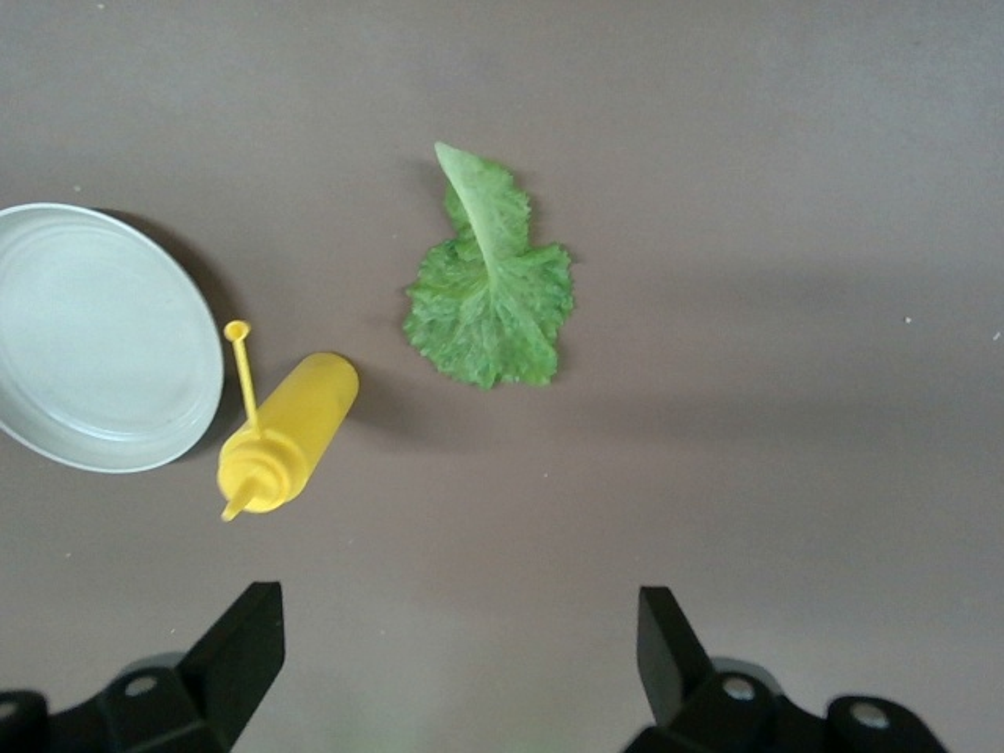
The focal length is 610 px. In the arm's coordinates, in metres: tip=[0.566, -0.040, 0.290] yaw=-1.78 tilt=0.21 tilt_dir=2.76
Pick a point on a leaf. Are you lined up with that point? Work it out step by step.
Leaf: pixel (490, 294)
Spot straight below the gripper: (500, 339)
Offset right in the image ≈ -0.006 m
Offset up in the image ≈ 0.033 m
Image right, in the arm's axes = (cos(yaw), sin(yaw)) = (cos(-1.78), sin(-1.78)) = (-0.208, -0.978)
Image up, in the arm's axes = (-sin(yaw), cos(yaw)) = (0.978, -0.208)
Move = offset right × image right + offset up × image up = -0.006 × (-0.208, -0.978) + 0.033 × (0.978, -0.208) = (0.034, -0.001) m
Goal = tip + move = (0.566, -0.040) + (0.034, -0.001) = (0.600, -0.041) m
Distance to move = √(0.034² + (-0.001)²) = 0.034 m
Lined up (within 0.02 m)? 0.034 ≥ 0.02, so no
